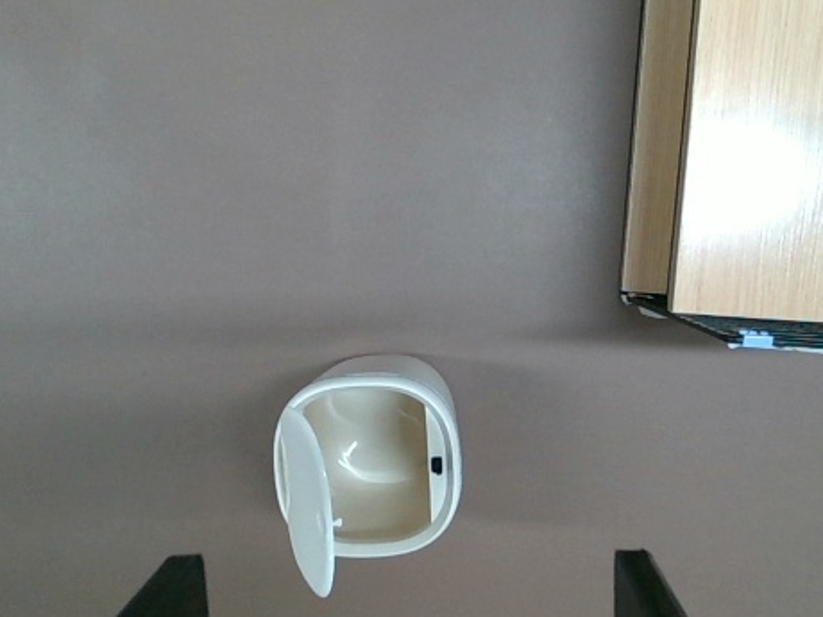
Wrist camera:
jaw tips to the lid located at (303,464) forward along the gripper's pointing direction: 31.3 centimetres
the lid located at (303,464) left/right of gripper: left
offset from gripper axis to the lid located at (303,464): left: 10.1 centimetres, down: 9.5 centimetres
